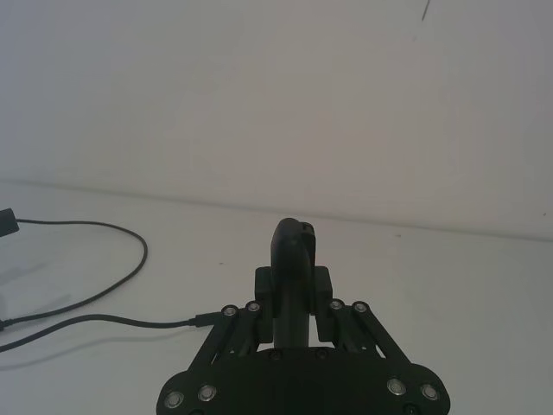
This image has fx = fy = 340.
Judging by eye, the surface at (126, 353) is 0.312 m from the camera.
Of the surface at (463, 343) and the surface at (501, 41), the one farther from the camera is the surface at (501, 41).
The z-distance from the camera to the surface at (87, 371) is 0.295 m.
The surface at (513, 278) has a depth from the camera of 0.418 m.
The surface at (74, 84) appears at a camera distance of 0.536 m.
